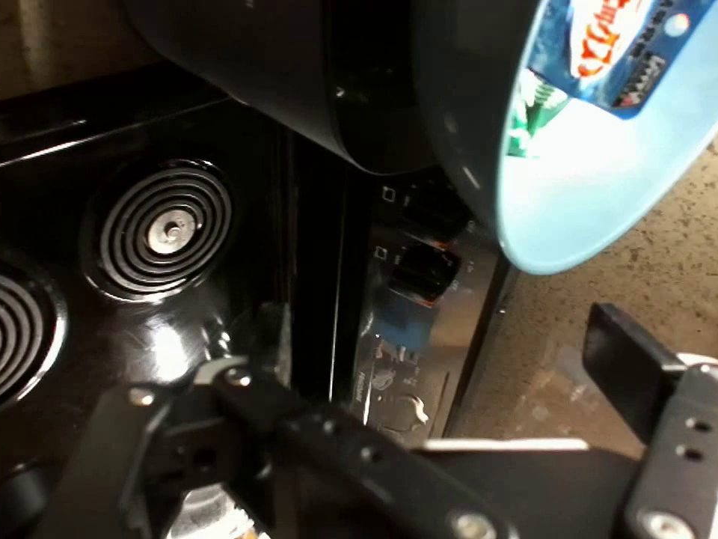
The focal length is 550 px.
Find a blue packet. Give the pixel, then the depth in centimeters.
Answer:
[606, 53], 24.8 centimeters

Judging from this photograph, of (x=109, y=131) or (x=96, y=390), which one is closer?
(x=109, y=131)

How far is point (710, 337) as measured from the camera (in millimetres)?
494

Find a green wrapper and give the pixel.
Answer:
(535, 116)

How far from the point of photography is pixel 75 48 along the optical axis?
1.551ft

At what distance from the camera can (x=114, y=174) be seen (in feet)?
1.636

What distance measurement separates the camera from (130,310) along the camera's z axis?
59.9cm

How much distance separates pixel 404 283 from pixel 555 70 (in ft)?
1.175

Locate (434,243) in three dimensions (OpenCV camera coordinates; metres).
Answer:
(0.074, -0.025, 0.544)

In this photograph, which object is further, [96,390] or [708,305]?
[96,390]

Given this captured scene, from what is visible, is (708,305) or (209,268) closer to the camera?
(708,305)

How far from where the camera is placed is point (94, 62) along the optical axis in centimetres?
49.0

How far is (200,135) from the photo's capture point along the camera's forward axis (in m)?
0.540

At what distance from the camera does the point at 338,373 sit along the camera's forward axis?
2.644 feet

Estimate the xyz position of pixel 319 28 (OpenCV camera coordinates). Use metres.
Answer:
(-0.021, -0.126, 0.287)

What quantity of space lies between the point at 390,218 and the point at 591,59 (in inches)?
12.56

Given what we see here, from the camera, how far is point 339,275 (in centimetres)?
68.5

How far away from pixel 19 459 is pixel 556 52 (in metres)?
0.672

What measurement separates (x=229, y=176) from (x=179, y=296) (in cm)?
15.9
